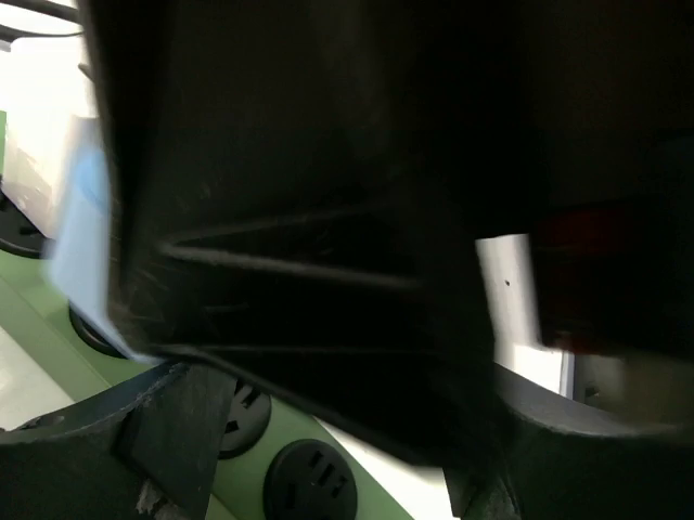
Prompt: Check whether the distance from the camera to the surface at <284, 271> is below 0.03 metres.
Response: no

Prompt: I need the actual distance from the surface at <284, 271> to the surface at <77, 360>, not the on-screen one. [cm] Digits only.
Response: 11.4

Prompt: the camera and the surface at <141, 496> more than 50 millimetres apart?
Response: yes

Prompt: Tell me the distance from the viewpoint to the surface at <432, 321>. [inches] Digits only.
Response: 1.8

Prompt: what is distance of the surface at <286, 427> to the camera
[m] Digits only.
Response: 0.154

